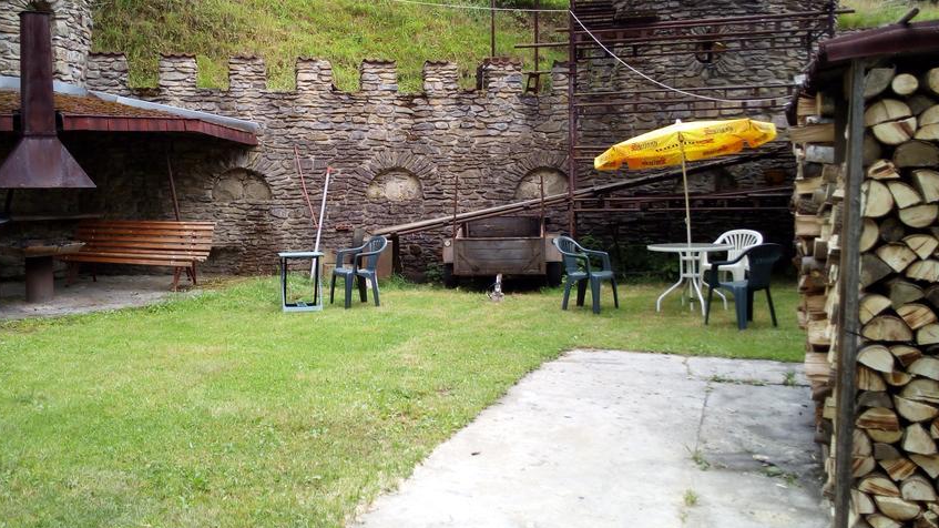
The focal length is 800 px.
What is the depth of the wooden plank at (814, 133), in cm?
422.5
